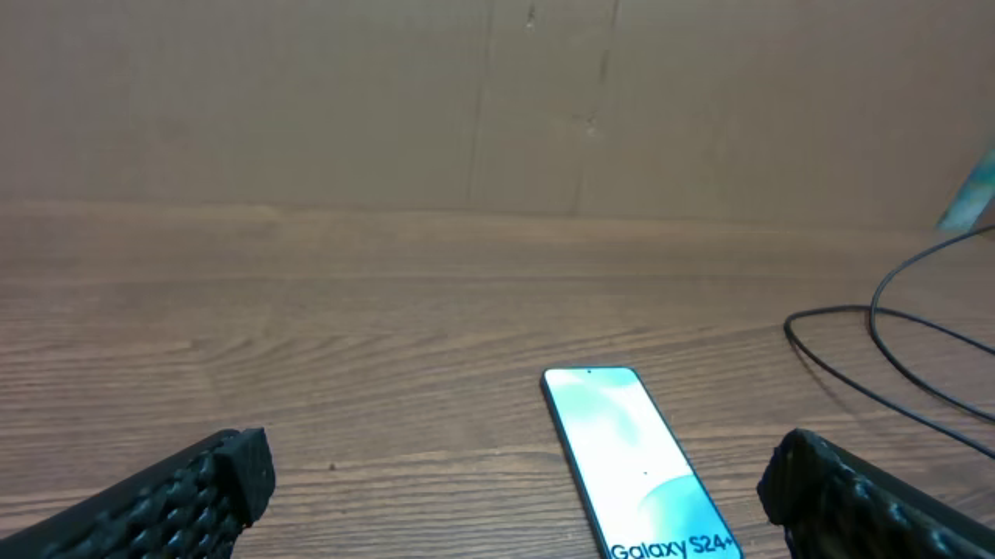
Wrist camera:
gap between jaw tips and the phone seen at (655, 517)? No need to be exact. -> approx 22 centimeters
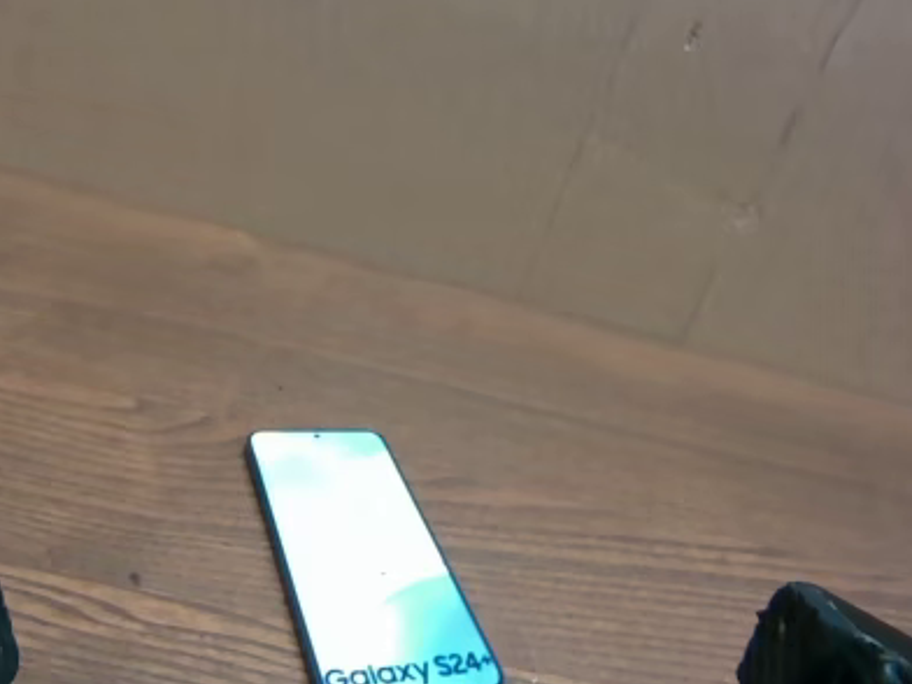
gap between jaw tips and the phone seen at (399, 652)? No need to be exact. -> approx 21 centimeters
